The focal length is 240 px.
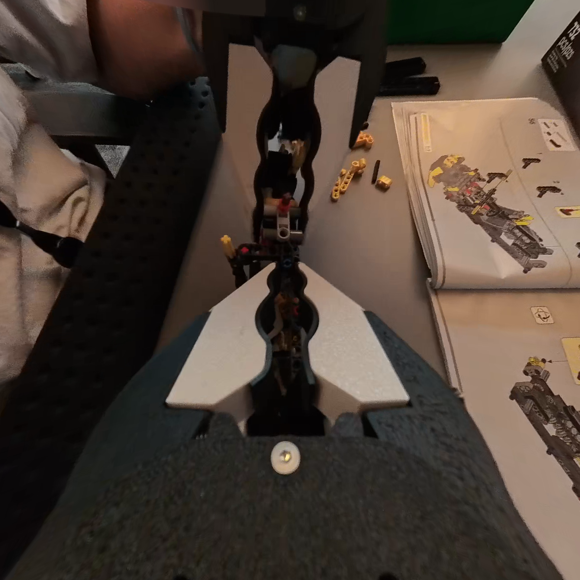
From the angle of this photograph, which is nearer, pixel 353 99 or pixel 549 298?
pixel 353 99

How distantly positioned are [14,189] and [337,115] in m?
0.294

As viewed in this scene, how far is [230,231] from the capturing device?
268mm

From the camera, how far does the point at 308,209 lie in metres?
0.152

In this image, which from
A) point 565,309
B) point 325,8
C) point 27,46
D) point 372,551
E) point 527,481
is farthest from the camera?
point 27,46

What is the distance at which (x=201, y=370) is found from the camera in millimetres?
72

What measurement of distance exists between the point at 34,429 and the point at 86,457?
215mm

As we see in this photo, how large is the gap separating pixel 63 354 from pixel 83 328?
0.025 metres

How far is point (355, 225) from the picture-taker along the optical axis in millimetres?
266

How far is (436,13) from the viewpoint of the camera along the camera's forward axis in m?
0.332

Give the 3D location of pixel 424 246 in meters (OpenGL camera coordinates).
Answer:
(0.136, 0.044, -0.247)

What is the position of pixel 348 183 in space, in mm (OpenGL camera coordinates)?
(67, 122, -279)

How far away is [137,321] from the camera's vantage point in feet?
0.709

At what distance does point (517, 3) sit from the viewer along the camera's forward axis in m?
0.317

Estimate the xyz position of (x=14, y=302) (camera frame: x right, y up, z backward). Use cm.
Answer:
(-25.4, -1.1, -22.5)

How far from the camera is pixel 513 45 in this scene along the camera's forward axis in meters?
0.358

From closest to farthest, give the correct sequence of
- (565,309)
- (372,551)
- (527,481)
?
(372,551), (527,481), (565,309)

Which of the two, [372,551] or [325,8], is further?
[325,8]

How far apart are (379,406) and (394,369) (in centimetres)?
1.3

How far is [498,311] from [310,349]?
23.7 centimetres

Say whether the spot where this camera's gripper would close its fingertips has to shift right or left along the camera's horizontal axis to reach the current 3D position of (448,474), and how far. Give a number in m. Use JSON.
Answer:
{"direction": "right", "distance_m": 0.034}

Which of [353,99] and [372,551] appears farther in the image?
[353,99]

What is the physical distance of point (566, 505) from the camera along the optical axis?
0.177 metres

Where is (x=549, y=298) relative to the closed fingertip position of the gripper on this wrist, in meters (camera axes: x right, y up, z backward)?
(0.243, -0.023, -0.075)

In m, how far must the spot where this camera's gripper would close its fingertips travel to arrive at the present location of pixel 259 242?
0.029

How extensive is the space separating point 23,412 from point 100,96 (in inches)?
17.07

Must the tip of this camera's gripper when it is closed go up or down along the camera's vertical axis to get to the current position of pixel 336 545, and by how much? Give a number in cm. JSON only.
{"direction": "down", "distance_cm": 5.6}
